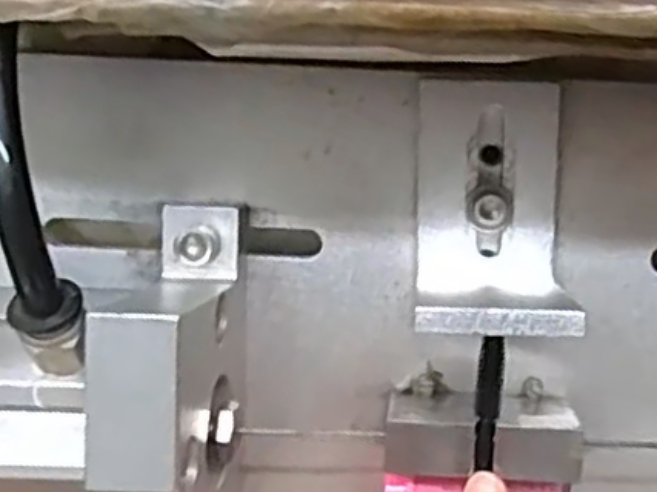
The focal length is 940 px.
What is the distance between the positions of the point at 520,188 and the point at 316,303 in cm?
6.5

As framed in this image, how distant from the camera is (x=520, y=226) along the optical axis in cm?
24.8

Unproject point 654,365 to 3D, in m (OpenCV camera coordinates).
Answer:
(0.092, 0.033, 0.254)

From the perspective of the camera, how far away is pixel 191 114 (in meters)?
0.27

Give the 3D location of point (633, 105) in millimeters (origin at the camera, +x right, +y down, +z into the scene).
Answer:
(85, -39, 250)

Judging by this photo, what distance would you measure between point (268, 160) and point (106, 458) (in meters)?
0.10

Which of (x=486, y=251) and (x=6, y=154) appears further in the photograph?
(x=486, y=251)

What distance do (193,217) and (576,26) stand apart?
0.391ft

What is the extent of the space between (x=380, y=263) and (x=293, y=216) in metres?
0.03

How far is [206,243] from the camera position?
0.819 ft

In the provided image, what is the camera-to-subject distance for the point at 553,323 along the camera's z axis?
0.644ft

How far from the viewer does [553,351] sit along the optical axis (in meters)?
0.26

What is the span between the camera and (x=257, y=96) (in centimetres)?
26.1

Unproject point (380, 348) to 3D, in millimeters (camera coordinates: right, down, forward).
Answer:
(16, 28, 261)

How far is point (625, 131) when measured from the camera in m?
0.25

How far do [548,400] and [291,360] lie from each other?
0.237ft

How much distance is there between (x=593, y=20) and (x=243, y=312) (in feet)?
0.44

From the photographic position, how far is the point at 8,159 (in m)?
0.19

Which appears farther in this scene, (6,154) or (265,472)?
(265,472)

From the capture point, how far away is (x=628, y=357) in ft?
0.83
